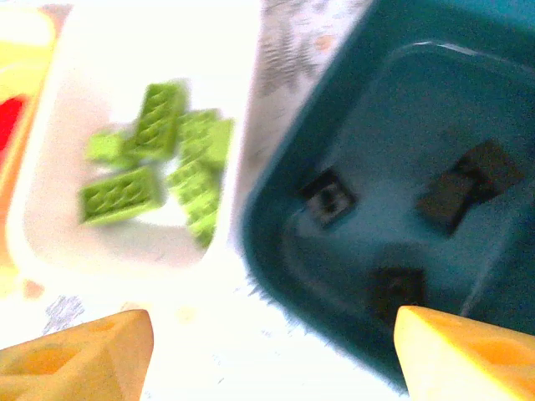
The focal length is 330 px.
<question>To centre the dark teal tray located at (431, 78) in the photo, should the camera be panned right or left?</question>
<answer>Right.</answer>
<question>If you stood where the camera is, facing the same way, which way, left or right, would you turn your head to look straight at the dark teal tray located at (431, 78)?</question>
<answer>Right.</answer>
